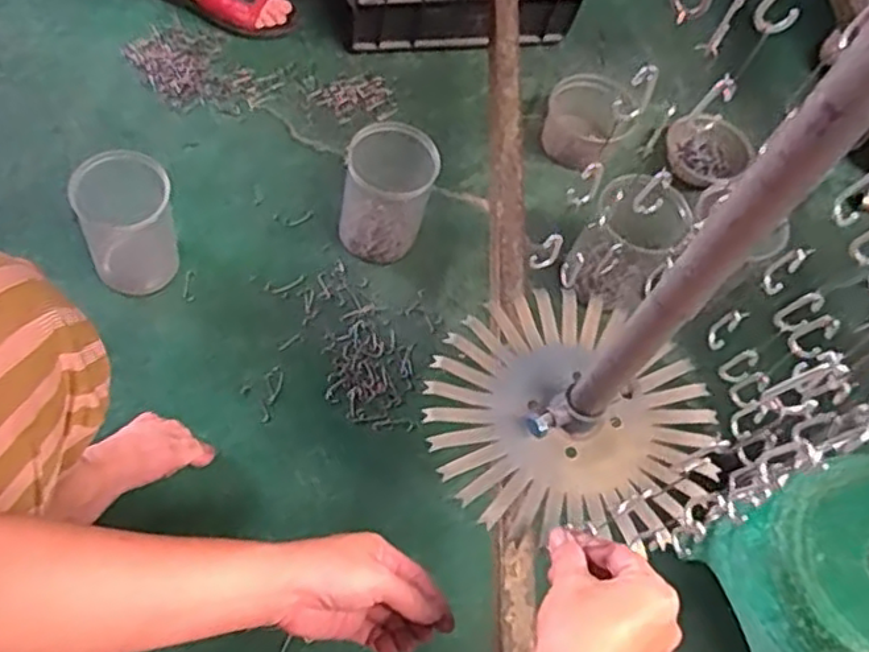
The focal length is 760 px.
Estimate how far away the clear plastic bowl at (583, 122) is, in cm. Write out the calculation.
Opposite edges: (543, 121), (634, 121)
Physical span ≈ 12.3 cm
Span in pixels = 634 - 543 = 91 px
Distance from the camera = focal length × physical span / span in pixels = 760 × 12.3 / 91 = 102.7 cm
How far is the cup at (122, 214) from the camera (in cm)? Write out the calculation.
Opposite edges: (122, 150), (122, 294)
Physical span ≈ 16.3 cm
Span in pixels = 294 - 150 = 144 px
Distance from the camera = focal length × physical span / span in pixels = 760 × 16.3 / 144 = 86.0 cm
